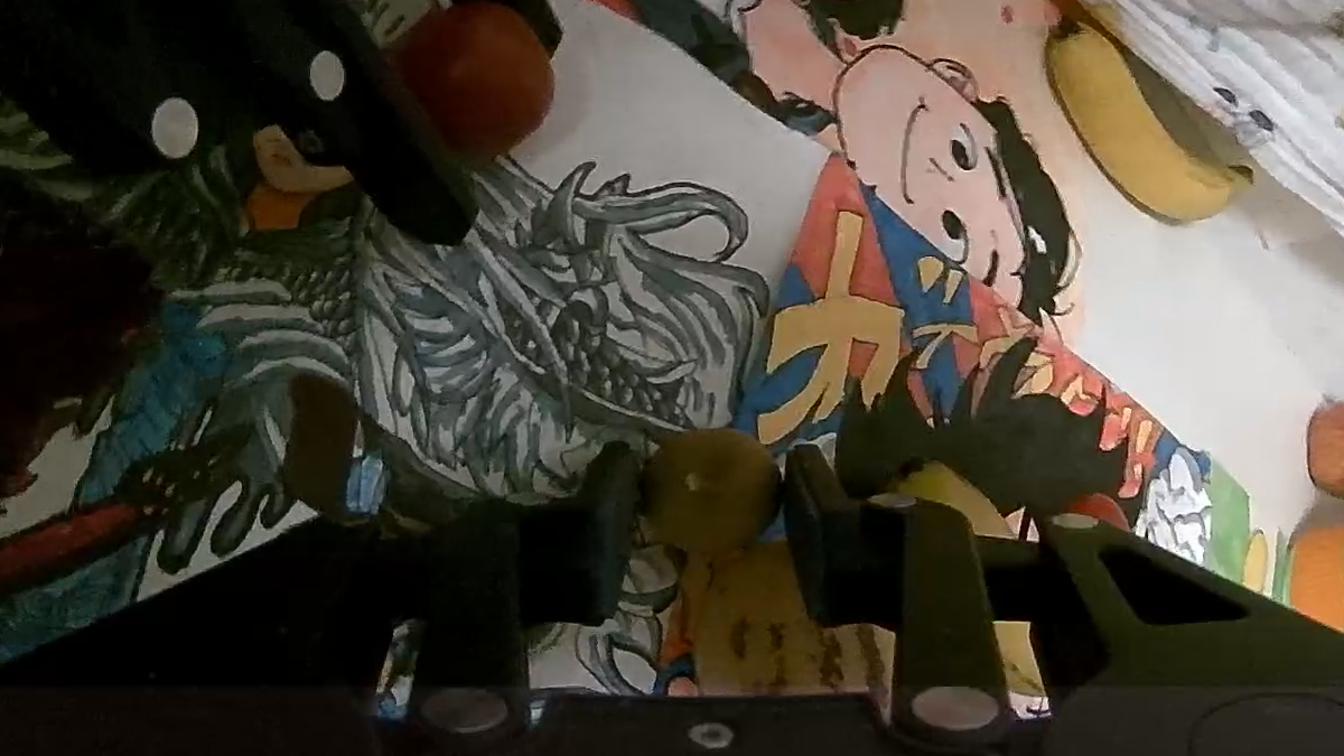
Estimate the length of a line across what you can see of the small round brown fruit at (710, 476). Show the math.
Real span ≈ 2.4 cm
Edges: (710, 429), (710, 554)
Apparent span = 554 − 429 = 125 px
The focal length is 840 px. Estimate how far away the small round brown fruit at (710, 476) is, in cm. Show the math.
Distance = focal length × real span ÷ apparent span = 840 × 2.4 ÷ 125 = 16.1 cm
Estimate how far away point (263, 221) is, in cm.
13.7
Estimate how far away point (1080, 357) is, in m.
0.279
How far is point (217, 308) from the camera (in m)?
0.128
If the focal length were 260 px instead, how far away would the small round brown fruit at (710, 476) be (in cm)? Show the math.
Distance = focal length × real span ÷ apparent span = 260 × 2.4 ÷ 125 = 5.0 cm
